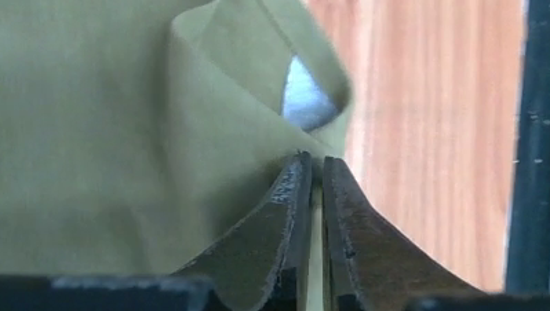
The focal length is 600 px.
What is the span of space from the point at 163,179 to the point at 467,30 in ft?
0.314

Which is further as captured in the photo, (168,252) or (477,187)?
(477,187)

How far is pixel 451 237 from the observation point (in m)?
0.185

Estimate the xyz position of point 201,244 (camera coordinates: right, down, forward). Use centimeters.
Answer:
(-1.8, 2.2, 15.5)

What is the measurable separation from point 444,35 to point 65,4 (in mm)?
101

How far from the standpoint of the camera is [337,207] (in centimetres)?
10.7

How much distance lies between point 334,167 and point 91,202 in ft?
0.191

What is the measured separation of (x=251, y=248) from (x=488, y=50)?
11.6cm

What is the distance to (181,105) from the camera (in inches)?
5.69

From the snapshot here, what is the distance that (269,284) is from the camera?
7.6 centimetres

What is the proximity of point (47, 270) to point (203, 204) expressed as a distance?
0.127 ft

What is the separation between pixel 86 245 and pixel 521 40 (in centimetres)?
13.5

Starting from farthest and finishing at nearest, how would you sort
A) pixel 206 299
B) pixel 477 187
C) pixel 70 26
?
pixel 477 187
pixel 70 26
pixel 206 299

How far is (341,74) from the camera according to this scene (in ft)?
0.519

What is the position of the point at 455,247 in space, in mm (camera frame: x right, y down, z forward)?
(57, 29, 186)

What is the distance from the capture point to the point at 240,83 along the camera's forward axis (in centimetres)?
15.1

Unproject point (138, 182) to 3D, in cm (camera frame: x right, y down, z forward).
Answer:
(-3.3, 0.6, 14.8)

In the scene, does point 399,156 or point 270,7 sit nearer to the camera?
point 270,7

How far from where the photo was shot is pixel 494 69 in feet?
0.573

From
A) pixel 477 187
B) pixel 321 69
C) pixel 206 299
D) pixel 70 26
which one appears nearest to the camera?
pixel 206 299

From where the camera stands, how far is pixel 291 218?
10.2 centimetres

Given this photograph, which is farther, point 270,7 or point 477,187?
point 477,187

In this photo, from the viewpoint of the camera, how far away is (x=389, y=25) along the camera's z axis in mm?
162
